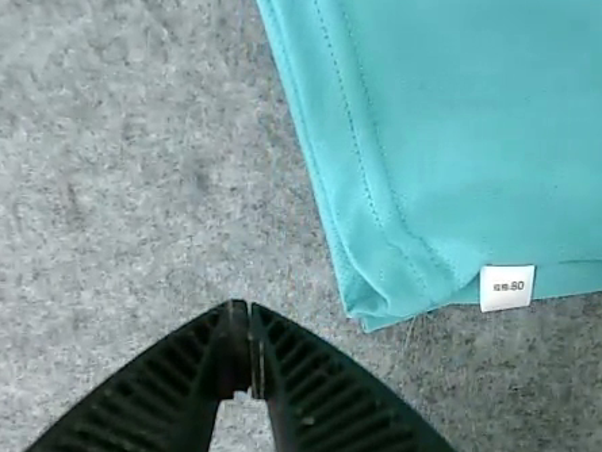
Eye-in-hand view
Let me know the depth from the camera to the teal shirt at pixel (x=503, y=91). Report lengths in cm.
18.3 cm
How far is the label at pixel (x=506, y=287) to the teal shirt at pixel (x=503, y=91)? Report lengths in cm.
6.0 cm
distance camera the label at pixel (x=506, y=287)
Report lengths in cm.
19.5 cm
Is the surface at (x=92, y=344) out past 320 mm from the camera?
No
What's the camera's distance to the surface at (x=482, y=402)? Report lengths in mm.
213 mm
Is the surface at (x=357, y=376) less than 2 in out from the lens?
No
